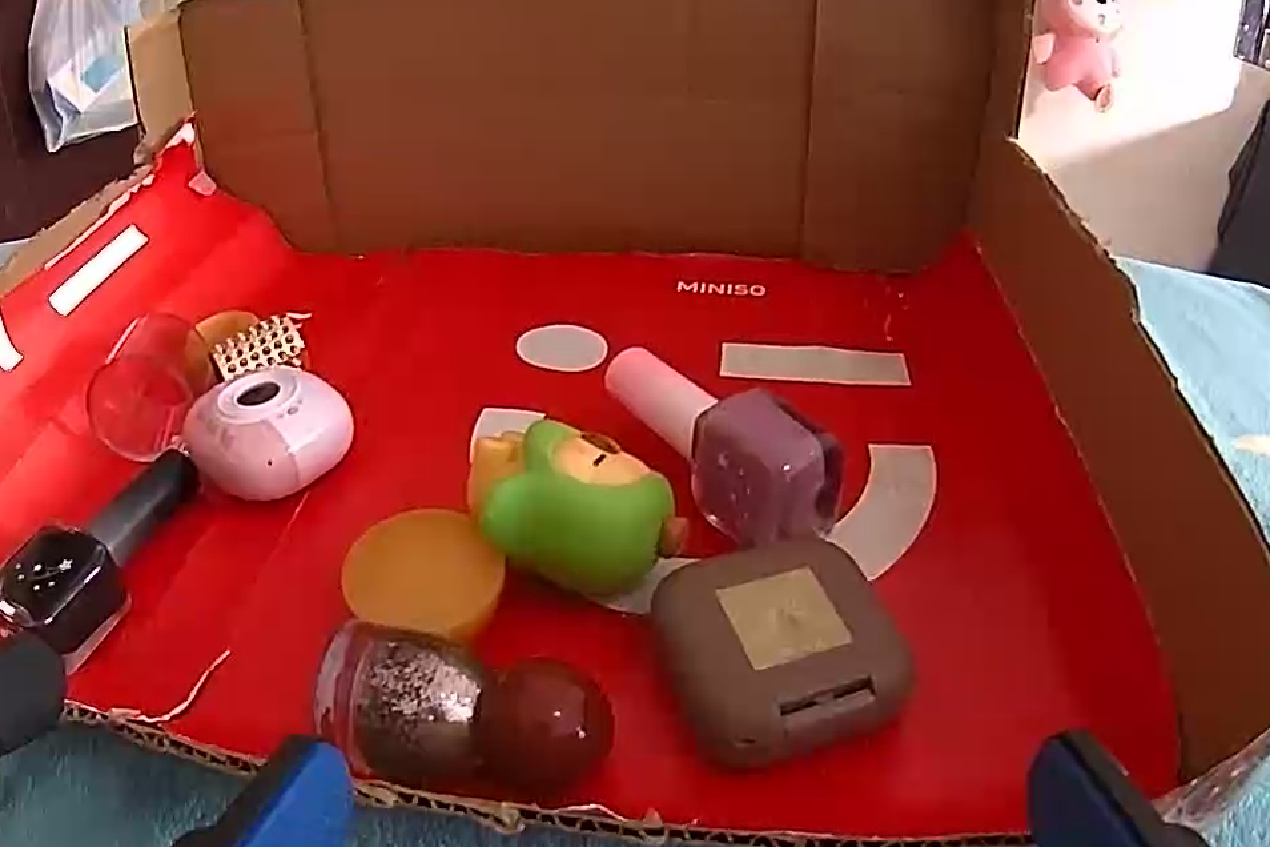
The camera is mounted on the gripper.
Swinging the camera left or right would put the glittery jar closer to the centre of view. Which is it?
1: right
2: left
2
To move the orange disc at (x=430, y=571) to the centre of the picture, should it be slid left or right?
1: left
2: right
2
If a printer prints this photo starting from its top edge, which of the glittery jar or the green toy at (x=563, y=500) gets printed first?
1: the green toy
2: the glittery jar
1
